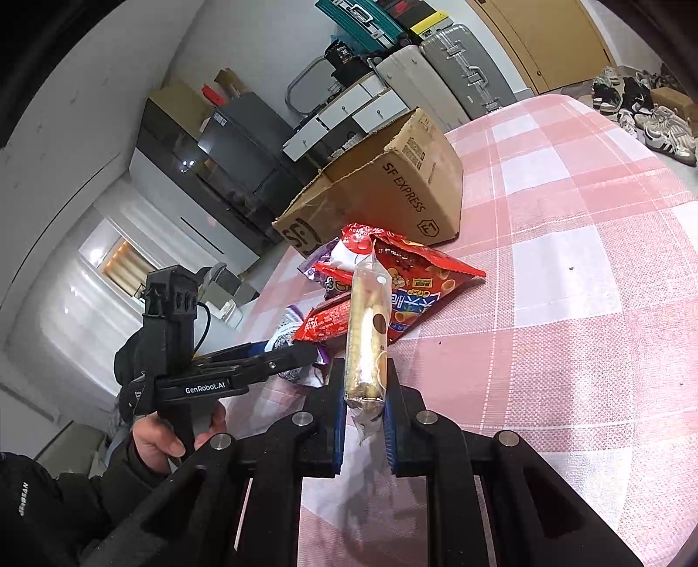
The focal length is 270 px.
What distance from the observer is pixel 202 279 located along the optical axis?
5.861 ft

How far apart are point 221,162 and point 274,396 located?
2.429 meters

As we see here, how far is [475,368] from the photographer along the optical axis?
0.150 meters

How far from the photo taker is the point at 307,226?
288 millimetres

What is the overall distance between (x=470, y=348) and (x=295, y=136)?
6.640 ft

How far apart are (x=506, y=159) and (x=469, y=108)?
4.834 feet

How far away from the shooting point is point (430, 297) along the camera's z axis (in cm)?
18.2

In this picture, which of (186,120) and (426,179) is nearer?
(426,179)

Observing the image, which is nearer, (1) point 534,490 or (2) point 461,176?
(1) point 534,490

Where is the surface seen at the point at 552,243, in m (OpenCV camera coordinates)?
(0.139, -0.043, 0.157)

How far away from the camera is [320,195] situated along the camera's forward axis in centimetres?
24.1

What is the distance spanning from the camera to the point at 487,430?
0.396 feet

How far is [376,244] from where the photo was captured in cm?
16.6

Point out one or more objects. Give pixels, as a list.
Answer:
- clear biscuit pack [367, 336]

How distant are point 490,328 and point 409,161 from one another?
0.139m

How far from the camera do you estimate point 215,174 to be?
212.9 cm

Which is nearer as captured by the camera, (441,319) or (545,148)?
(441,319)

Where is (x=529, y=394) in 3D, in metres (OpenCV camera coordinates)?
(0.089, 0.049, 0.117)
